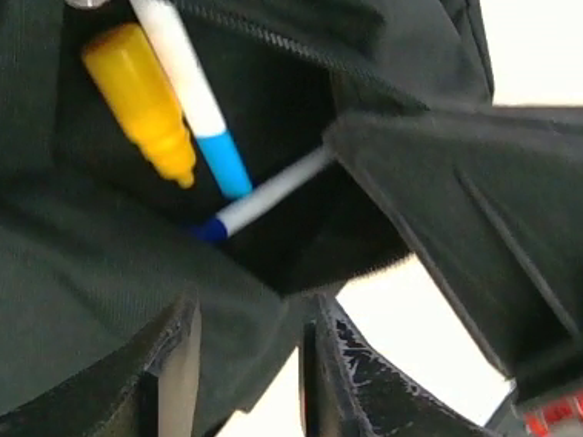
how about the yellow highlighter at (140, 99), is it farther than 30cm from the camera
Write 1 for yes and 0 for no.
0
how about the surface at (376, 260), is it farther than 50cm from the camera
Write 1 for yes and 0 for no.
0
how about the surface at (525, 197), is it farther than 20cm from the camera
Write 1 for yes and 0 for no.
0
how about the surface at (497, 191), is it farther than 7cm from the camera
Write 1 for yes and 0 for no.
1
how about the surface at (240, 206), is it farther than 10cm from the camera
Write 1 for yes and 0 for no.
1
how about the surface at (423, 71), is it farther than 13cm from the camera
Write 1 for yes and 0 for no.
1
